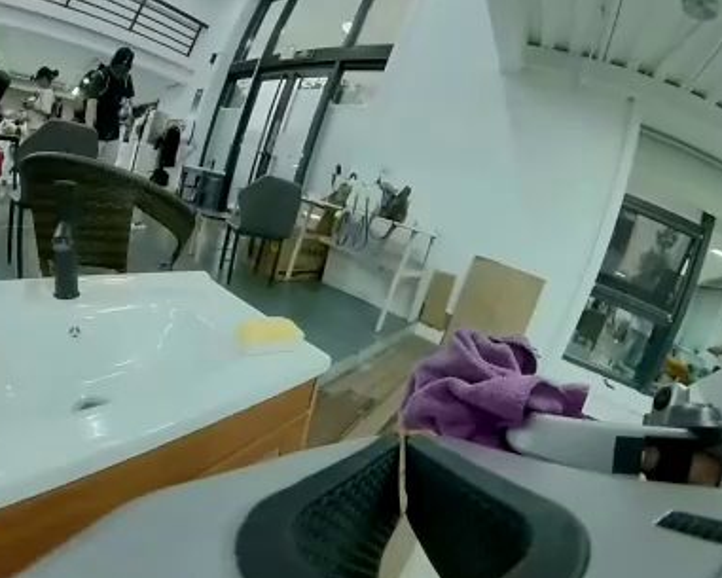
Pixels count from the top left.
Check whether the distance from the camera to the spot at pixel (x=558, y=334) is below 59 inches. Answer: nope
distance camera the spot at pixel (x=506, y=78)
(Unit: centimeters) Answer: about 197.8 centimeters
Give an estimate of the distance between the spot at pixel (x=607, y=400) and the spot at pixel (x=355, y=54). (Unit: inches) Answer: about 179.3 inches
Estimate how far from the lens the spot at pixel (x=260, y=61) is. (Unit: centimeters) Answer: about 382.3 centimeters
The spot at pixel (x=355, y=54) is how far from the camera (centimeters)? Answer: about 298.2 centimeters
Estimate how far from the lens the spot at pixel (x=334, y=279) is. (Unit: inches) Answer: about 109.4 inches
